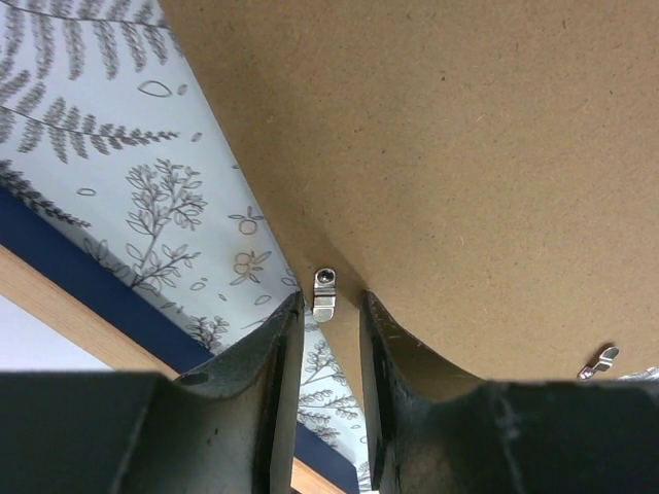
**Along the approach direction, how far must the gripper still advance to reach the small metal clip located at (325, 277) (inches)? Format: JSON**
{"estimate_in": 0.2}

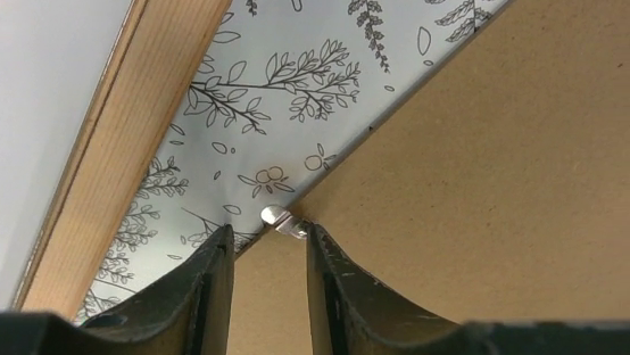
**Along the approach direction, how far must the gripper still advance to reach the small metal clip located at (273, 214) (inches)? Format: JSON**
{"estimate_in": 0.3}

